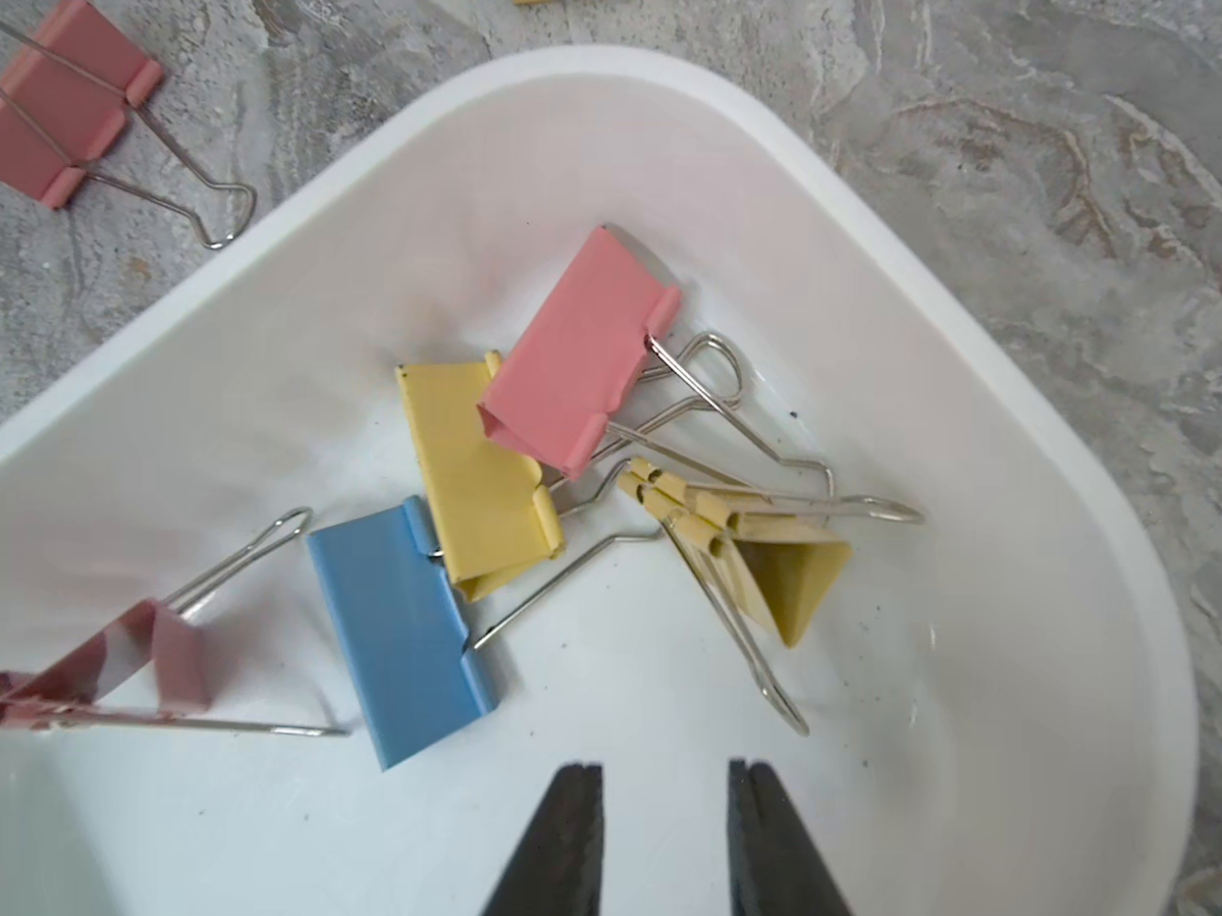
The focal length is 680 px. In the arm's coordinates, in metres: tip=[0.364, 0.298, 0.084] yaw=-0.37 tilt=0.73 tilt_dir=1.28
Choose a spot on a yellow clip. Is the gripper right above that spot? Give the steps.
Yellow clip: pixel (496, 522)
Where the gripper would land: (693, 723)
Offset right in the picture ≈ -0.042 m
Offset up in the picture ≈ 0.039 m
Picture right, in the arm's axes = (cos(yaw), sin(yaw)) = (cos(-0.37), sin(-0.37)) = (0.932, -0.362)
Picture up, in the arm's axes = (-sin(yaw), cos(yaw)) = (0.362, 0.932)
Move = offset right × picture right + offset up × picture up = -0.042 × (0.932, -0.362) + 0.039 × (0.362, 0.932) = (-0.025, 0.052) m
Goal = tip + move = (0.364, 0.298) + (-0.025, 0.052) = (0.339, 0.350) m
Distance to move = √((-0.025)² + 0.052²) = 0.058 m
Lined up (within 0.02 m)? 0.058 ≥ 0.02, so no
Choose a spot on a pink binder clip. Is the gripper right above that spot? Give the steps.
Pink binder clip: pixel (150, 636)
Where the gripper would land: (693, 723)
Offset right in the picture ≈ -0.106 m
Offset up in the picture ≈ 0.017 m
Picture right, in the arm's axes = (cos(yaw), sin(yaw)) = (cos(-0.37), sin(-0.37)) = (0.932, -0.362)
Picture up, in the arm's axes = (-sin(yaw), cos(yaw)) = (0.362, 0.932)
Move = offset right × picture right + offset up × picture up = -0.106 × (0.932, -0.362) + 0.017 × (0.362, 0.932) = (-0.093, 0.054) m
Goal = tip + move = (0.364, 0.298) + (-0.093, 0.054) = (0.271, 0.352) m
Distance to move = √((-0.093)² + 0.054²) = 0.108 m
Lined up (within 0.02 m)? 0.108 ≥ 0.02, so no
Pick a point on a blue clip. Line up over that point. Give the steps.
Blue clip: pixel (387, 589)
Where the gripper would land: (693, 723)
Offset right in the picture ≈ -0.069 m
Offset up in the picture ≈ 0.027 m
Picture right, in the arm's axes = (cos(yaw), sin(yaw)) = (cos(-0.37), sin(-0.37)) = (0.932, -0.362)
Picture up, in the arm's axes = (-sin(yaw), cos(yaw)) = (0.362, 0.932)
Move = offset right × picture right + offset up × picture up = -0.069 × (0.932, -0.362) + 0.027 × (0.362, 0.932) = (-0.055, 0.050) m
Goal = tip + move = (0.364, 0.298) + (-0.055, 0.050) = (0.309, 0.348) m
Distance to move = √((-0.055)² + 0.050²) = 0.074 m
Lined up already (within 0.02 m)? 0.074 ≥ 0.02, so no
